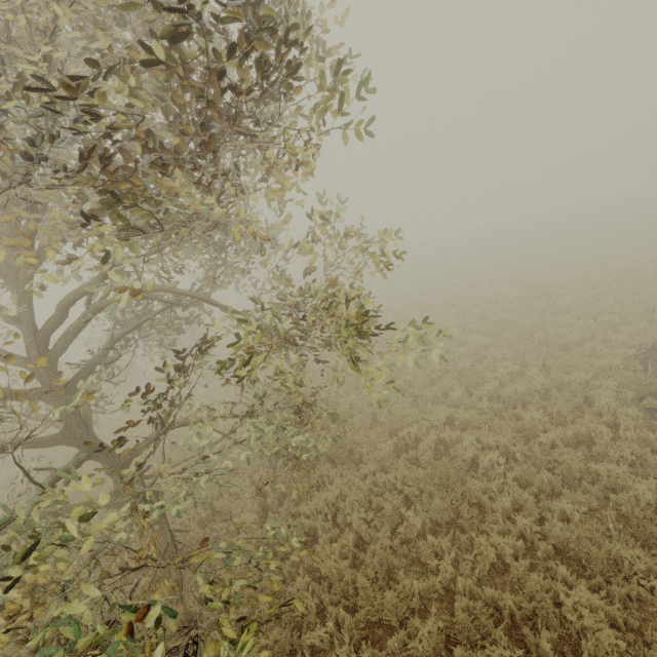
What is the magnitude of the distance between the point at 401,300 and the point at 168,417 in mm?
18406

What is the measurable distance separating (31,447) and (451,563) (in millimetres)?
7079

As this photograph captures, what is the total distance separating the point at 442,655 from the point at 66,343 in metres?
7.45

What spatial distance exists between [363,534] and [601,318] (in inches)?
434

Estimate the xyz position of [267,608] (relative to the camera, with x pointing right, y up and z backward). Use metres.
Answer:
(-1.04, -4.75, -5.58)

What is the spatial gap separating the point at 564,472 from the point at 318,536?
5080 millimetres

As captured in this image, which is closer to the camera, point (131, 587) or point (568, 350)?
point (131, 587)

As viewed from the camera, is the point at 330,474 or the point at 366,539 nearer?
the point at 366,539

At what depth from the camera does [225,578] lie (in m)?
3.88

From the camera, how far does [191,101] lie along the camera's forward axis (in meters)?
2.64

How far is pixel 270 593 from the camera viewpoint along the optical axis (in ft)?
19.7

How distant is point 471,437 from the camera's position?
7871 mm

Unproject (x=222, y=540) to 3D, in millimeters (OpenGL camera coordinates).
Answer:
(-2282, -4552, -7055)

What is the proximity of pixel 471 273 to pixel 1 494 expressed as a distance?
25.6 meters

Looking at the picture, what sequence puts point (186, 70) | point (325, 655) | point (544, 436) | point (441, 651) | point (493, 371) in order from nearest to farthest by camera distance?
point (186, 70) → point (441, 651) → point (325, 655) → point (544, 436) → point (493, 371)

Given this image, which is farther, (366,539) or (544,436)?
(544,436)

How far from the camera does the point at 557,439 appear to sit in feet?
23.8

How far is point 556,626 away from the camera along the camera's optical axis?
178 inches

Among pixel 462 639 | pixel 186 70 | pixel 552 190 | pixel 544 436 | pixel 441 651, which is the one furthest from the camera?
pixel 552 190

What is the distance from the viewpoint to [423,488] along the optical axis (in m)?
7.19

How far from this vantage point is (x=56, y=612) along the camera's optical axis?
2.93 meters

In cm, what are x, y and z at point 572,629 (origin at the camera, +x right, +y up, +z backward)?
(320, -395, -431)
